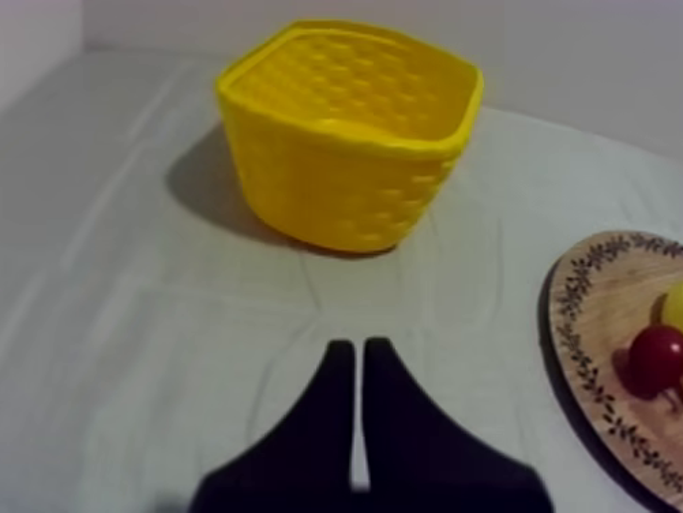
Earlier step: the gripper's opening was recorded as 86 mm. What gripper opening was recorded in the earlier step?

86 mm

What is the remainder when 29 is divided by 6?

The remainder is 5.

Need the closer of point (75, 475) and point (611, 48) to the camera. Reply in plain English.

Weighing point (75, 475) against point (611, 48) for camera distance, the nearer is point (75, 475).

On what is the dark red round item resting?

On a round wooden plate or board

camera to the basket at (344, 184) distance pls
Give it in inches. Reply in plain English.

The basket at (344, 184) sits 14.4 inches from the camera.

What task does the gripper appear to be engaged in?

The task is possibly to move items between the round wooden piece and the container, although nothing is visibly being held yet.

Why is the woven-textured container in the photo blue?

The woven-textured container is in fact yellow, not blue.

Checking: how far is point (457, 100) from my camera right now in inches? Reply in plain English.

The z-distance from the camera to point (457, 100) is 18.7 inches.

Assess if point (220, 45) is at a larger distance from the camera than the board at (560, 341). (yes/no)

yes

